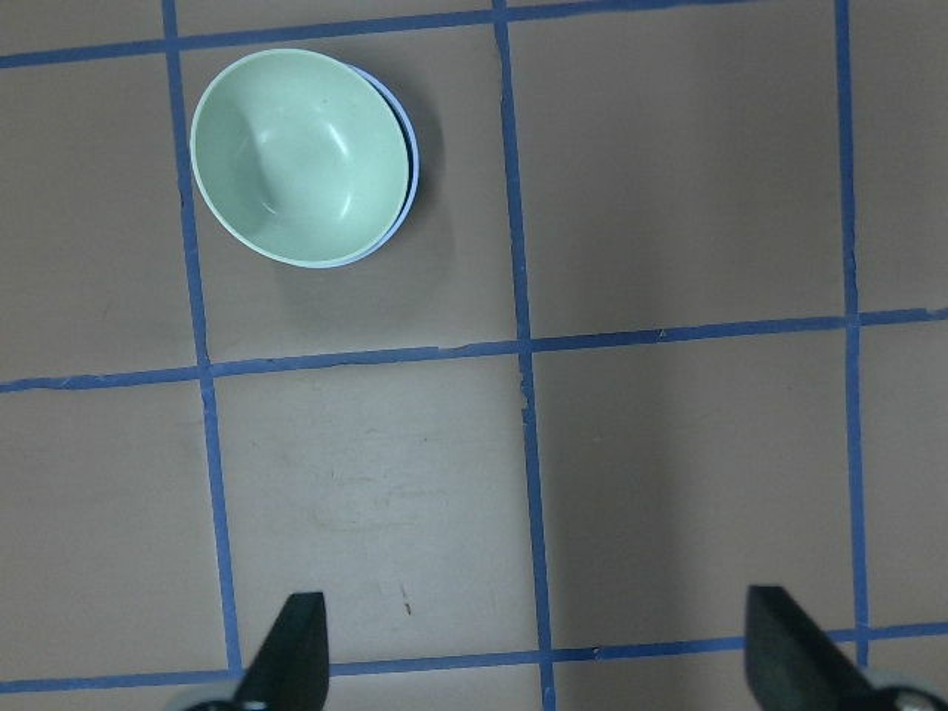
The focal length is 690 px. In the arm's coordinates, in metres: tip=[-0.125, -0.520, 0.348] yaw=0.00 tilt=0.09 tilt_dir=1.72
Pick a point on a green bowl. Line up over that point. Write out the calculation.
Green bowl: at (298, 144)
Where the gripper would land: (505, 421)
Offset right in the image ≈ -0.144 m
Offset up in the image ≈ 0.204 m
Image right, in the arm's axes = (cos(yaw), sin(yaw)) = (cos(0.00), sin(0.00)) = (1.000, 0.000)
Image up, in the arm's axes = (-sin(yaw), cos(yaw)) = (0.000, 1.000)
Move = offset right × image right + offset up × image up = -0.144 × (1.000, 0.000) + 0.204 × (0.000, 1.000) = (-0.144, 0.204) m
Target = tip + move = (-0.125, -0.520) + (-0.144, 0.204) = (-0.269, -0.316) m
Distance to move = √((-0.144)² + 0.204²) = 0.250 m
Lined up before the move (within 0.02 m)? 0.250 ≥ 0.02, so no
